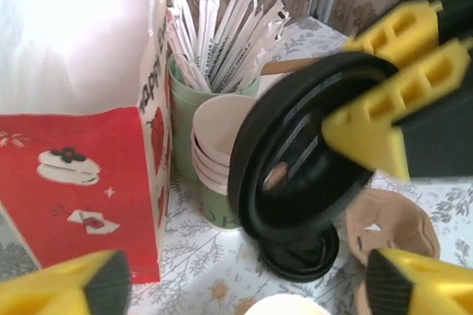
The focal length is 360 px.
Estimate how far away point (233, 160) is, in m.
0.130
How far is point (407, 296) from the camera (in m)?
0.072
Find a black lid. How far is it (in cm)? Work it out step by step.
Location: (302, 261)
Endpoints: (268, 267), (339, 248)
Span in pixels = √((339 − 268)² + (267 − 248)²) = 73 px
Physical span ≈ 8.1 cm
Distance from the camera = focal length × physical span / span in pixels = 360 × 8.1 / 73 = 39.9 cm
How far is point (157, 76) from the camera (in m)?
0.256
